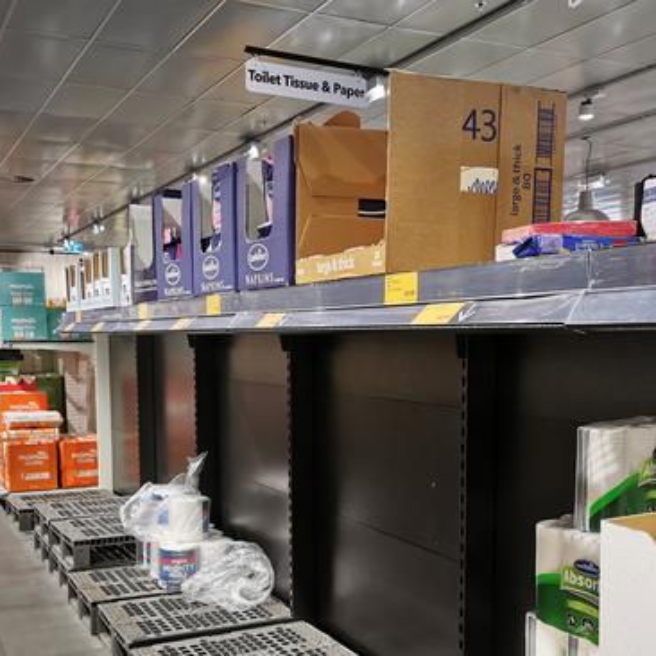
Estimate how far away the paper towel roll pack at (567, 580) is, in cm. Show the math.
Opposite edges: (569, 516), (569, 635)
Physical size ≈ 17.8 cm
Size in the image = 635 - 516 = 119 px
Focal length ≈ 750 px
Distance = focal length · physical size / size in the image = 750 · 17.8 / 119 = 112.2 cm
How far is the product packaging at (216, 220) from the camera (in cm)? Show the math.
Opposite edges: (214, 166), (216, 292)
Physical size ≈ 36.0 cm
Size in the image = √((216 - 214)² + (292 - 166)²) = 126 px
Distance = focal length · physical size / size in the image = 750 · 36.0 / 126 = 214.3 cm
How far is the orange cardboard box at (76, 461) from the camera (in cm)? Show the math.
Opposite edges: (78, 434), (78, 488)
Physical size ≈ 35.4 cm
Size in the image = 488 - 434 = 54 px
Distance = focal length · physical size / size in the image = 750 · 35.4 / 54 = 491.7 cm
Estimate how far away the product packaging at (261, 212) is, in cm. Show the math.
Opposite edges: (267, 143), (267, 288)
Physical size ≈ 36.0 cm
Size in the image = 288 - 143 = 145 px
Distance = focal length · physical size / size in the image = 750 · 36.0 / 145 = 186.2 cm
